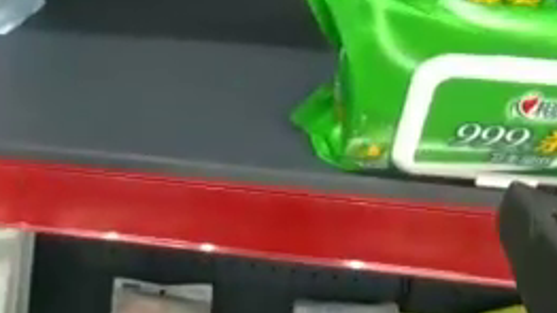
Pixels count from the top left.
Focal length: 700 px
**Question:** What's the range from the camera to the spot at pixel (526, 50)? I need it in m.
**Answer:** Its depth is about 0.305m.

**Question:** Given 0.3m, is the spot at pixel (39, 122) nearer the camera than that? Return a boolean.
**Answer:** False

